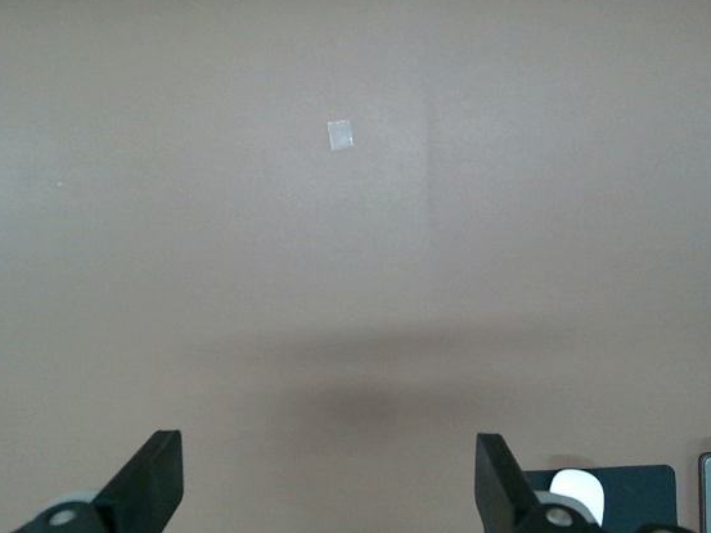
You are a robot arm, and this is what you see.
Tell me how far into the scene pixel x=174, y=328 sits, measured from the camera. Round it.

57 centimeters

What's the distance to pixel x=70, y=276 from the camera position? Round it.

57 centimeters

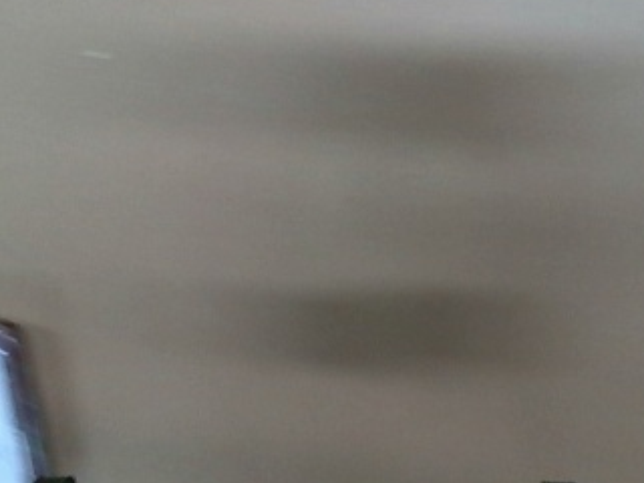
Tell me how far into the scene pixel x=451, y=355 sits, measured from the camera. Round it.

30 centimeters

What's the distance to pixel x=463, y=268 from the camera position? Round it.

28 centimeters

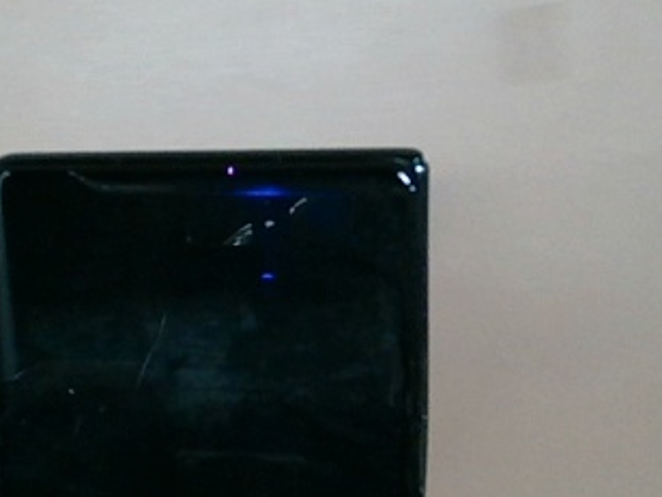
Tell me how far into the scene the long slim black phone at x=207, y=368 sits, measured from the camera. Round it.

13 centimeters

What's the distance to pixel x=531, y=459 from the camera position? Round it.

36 centimeters

